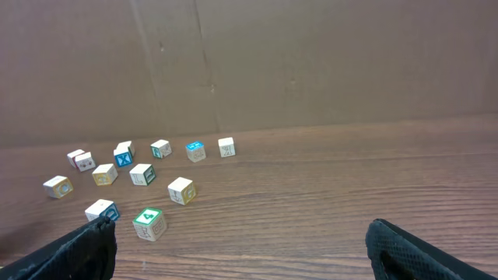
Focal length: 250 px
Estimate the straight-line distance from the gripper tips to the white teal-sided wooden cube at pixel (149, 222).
About 28.2 cm straight-line.
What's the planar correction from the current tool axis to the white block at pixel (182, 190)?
It's 10.2 cm to the left and 16.6 cm down.
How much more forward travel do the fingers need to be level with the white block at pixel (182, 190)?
That'd be 25.3 cm.
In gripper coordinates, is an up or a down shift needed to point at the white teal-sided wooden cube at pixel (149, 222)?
Go down.
